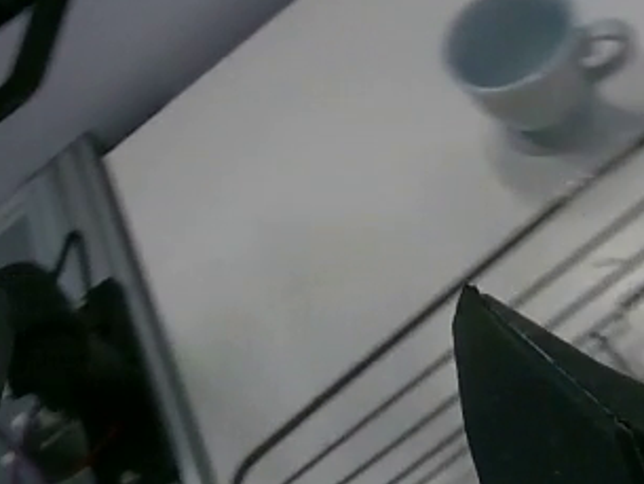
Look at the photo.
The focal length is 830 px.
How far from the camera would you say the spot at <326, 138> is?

approx. 68.2 centimetres

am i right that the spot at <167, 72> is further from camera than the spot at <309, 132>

yep

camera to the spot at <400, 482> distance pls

approx. 52.4 centimetres

